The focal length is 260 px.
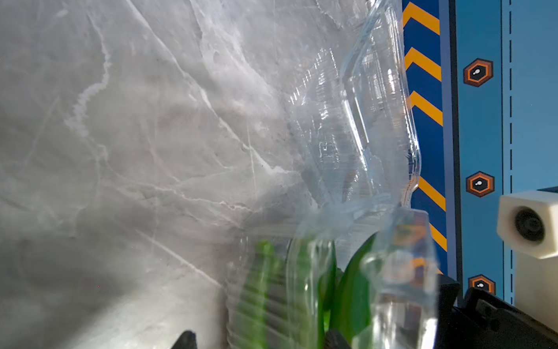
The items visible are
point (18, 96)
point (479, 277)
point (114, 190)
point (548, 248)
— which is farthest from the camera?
point (479, 277)

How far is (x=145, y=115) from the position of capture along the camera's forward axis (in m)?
0.11

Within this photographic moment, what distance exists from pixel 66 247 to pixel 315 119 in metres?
0.20

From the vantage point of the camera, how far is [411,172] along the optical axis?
55.4 centimetres

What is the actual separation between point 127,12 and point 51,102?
4.8 centimetres

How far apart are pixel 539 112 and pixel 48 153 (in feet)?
2.21

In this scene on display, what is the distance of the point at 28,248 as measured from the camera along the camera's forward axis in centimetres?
7.9

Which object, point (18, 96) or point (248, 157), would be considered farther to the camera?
point (248, 157)

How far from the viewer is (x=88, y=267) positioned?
9.1 centimetres

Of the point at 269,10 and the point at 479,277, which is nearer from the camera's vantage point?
the point at 269,10

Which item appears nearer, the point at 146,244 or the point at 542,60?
the point at 146,244

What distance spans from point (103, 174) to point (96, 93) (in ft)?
0.09

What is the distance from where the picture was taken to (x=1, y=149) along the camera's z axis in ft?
0.25

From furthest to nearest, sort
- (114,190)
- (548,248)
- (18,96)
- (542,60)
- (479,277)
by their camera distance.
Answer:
(479,277) > (542,60) > (548,248) > (114,190) > (18,96)

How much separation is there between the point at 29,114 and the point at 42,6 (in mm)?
35

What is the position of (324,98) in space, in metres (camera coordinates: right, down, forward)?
(0.041, -0.065, 0.253)

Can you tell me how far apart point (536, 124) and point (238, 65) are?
0.58 meters

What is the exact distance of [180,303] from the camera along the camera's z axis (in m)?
0.12

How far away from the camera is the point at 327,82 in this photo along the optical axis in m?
0.26

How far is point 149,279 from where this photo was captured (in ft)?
0.36

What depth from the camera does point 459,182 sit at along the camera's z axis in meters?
0.56

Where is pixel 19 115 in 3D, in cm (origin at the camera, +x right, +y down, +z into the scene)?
(-8.2, -1.7, 8.0)

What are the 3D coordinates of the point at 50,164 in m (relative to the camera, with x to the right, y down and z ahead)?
(-0.077, -0.003, 0.085)
